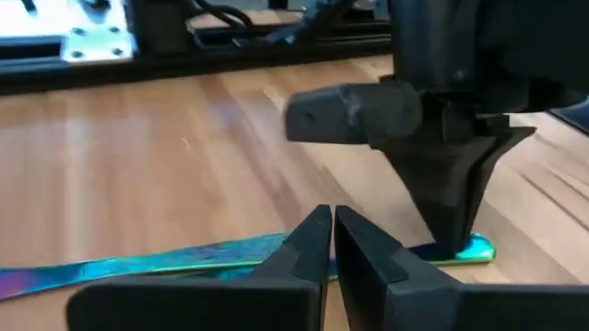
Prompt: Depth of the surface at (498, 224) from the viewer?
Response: 21.6cm

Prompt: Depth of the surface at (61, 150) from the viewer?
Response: 22.6cm

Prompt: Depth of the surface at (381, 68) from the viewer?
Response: 39.0cm

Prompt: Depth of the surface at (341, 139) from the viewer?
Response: 10.7cm

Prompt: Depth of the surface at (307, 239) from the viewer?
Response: 7.7cm

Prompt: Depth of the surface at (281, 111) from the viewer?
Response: 29.2cm

